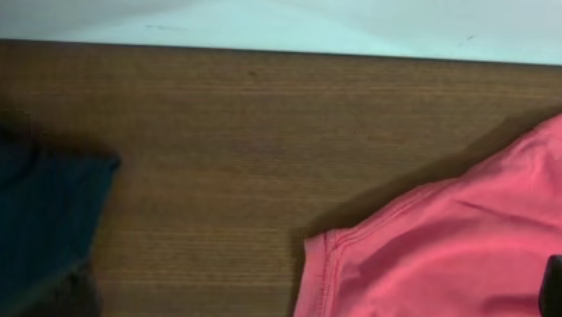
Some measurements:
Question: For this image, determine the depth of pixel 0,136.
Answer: 0.255 meters

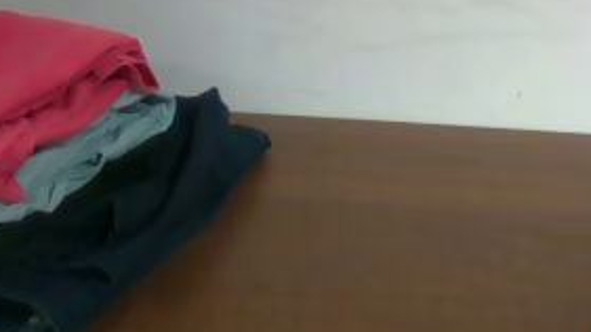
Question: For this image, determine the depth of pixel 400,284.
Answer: 0.409 meters

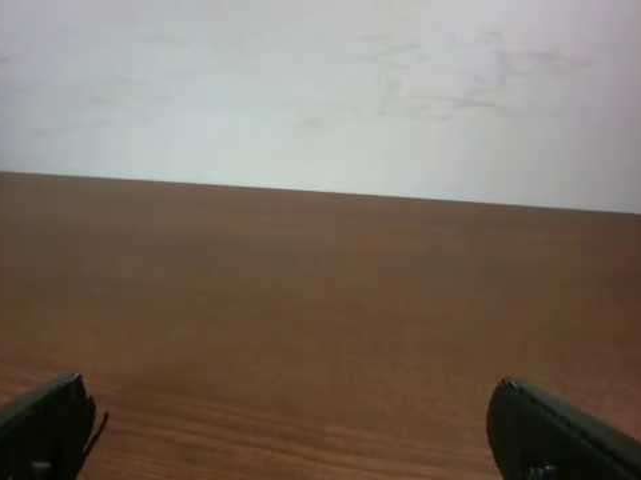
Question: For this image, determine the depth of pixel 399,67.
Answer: 0.548 meters

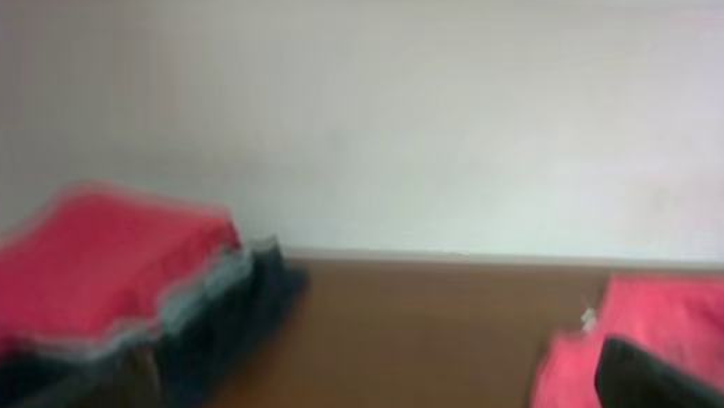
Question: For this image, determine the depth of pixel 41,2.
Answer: 0.573 meters

